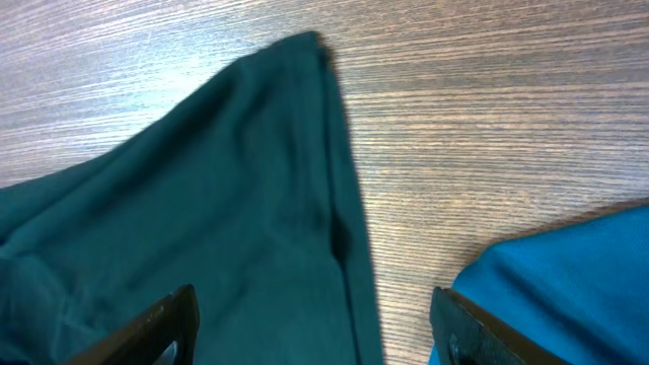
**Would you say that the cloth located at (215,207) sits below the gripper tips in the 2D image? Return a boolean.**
false

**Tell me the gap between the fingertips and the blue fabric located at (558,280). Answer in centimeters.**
11.6

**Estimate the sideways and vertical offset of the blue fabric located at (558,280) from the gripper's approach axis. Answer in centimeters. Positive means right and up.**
10.4, -2.8

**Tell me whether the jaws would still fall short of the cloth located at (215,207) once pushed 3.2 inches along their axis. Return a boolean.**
true

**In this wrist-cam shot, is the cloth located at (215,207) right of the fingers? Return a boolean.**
false

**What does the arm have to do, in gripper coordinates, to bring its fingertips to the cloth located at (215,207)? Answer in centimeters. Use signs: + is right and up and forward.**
-7.0, -3.4, 11.7

